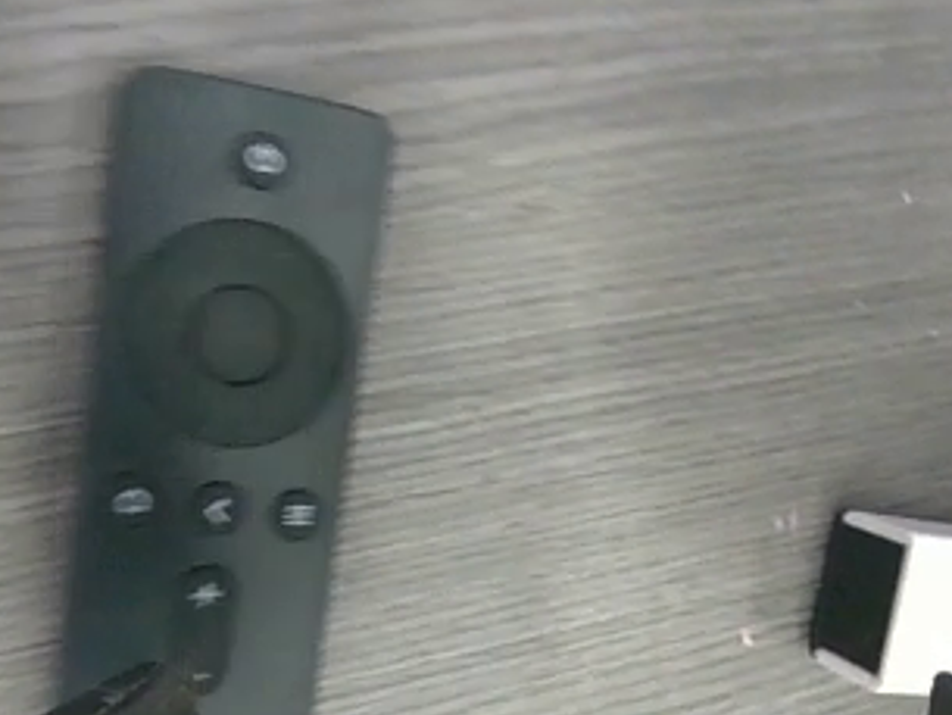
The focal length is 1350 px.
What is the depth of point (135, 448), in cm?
19.0
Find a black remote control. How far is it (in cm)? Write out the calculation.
Location: (207, 532)
Opposite edges: (69, 561), (327, 585)
Apparent size = √((327 - 69)² + (585 - 561)²) = 259 px
Real size ≈ 3.7 cm
Depth = focal length × real size / apparent size = 1350 × 3.7 / 259 = 19.3 cm
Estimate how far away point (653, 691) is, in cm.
24.6
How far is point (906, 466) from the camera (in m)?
0.258
